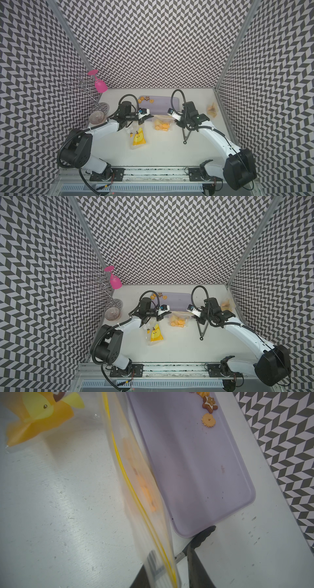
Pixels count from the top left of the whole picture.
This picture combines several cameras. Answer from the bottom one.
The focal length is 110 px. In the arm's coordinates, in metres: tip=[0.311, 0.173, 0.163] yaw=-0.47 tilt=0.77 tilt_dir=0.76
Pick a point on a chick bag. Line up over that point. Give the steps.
Chick bag: at (39, 420)
Where the gripper would land: (141, 536)
Offset right in the image ≈ -0.176 m
Offset up in the image ≈ 0.171 m
Image right, in the arm's axes = (cos(yaw), sin(yaw)) = (cos(-0.47), sin(-0.47)) = (0.892, -0.453)
Image up, in the arm's axes = (-sin(yaw), cos(yaw)) = (0.453, 0.892)
Move = offset right · image right + offset up · image up = -0.176 · (0.892, -0.453) + 0.171 · (0.453, 0.892) = (-0.080, 0.232) m
Goal = tip + move = (0.311, 0.173) + (-0.080, 0.232) = (0.231, 0.405) m
Distance to move = √((-0.080)² + 0.232²) = 0.245 m
Lined up before the move (within 0.02 m)? 0.245 ≥ 0.02, so no
